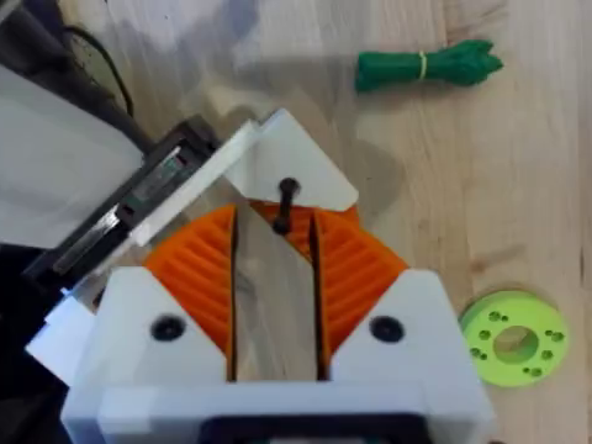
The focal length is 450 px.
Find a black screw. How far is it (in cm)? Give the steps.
Pixel: (289, 184)
Edge pixels: (281, 235), (290, 177)
Apparent size = √((290 - 281)² + (235 - 177)²) = 59 px
Actual size ≈ 2.7 cm
Depth = focal length · actual size / apparent size = 450 · 2.7 / 59 = 20.6 cm
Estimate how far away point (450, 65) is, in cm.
32.8
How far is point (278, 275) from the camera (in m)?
0.414
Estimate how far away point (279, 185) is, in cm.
20.4
